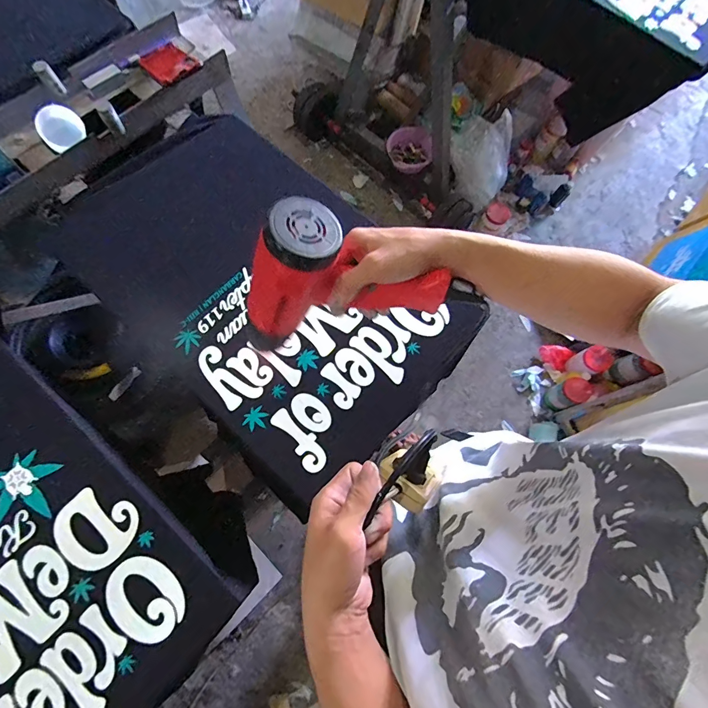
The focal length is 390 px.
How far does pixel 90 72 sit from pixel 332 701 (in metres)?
1.042

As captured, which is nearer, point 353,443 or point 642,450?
point 642,450

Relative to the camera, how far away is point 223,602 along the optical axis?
19.44 inches

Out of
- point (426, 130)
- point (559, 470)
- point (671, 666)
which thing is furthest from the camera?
point (426, 130)

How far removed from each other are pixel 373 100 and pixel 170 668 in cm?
187.7

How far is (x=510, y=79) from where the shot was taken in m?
1.500

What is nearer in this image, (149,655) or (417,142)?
(149,655)

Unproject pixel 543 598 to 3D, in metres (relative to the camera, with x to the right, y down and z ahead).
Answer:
(0.123, 0.158, 0.254)

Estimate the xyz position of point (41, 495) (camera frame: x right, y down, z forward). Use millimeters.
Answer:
(-422, 191, 529)

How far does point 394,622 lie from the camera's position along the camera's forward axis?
1.171 feet

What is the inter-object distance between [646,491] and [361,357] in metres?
0.412

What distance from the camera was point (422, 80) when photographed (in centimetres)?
165.6

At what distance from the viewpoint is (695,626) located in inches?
6.87

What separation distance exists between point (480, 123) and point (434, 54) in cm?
33.1

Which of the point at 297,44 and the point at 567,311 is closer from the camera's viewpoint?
the point at 567,311

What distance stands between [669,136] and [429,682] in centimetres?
286.2

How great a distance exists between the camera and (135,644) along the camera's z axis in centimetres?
48.2

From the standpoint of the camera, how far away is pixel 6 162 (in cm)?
64.3

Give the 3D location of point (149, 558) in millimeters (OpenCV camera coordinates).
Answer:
(-267, 267, 511)

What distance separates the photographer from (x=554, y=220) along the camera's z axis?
5.763ft

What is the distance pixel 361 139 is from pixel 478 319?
4.817 feet

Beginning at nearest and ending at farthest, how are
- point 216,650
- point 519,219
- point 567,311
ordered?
point 567,311
point 216,650
point 519,219

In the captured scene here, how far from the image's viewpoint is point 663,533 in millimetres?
210
